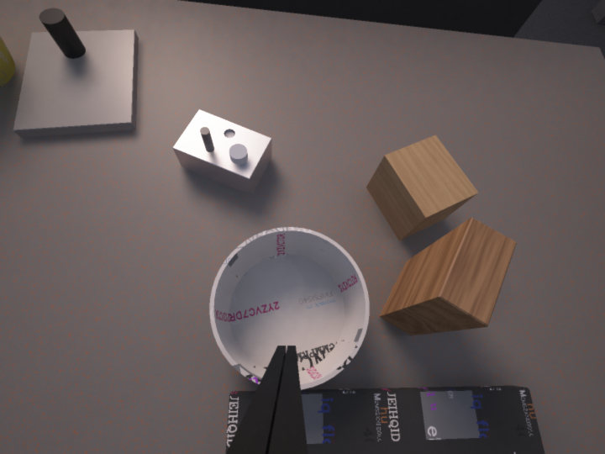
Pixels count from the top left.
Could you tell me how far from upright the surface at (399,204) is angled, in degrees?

0 degrees

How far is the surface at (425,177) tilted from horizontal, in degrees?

0 degrees

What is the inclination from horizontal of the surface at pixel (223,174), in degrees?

90 degrees

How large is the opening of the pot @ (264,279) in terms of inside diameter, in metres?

0.10 meters

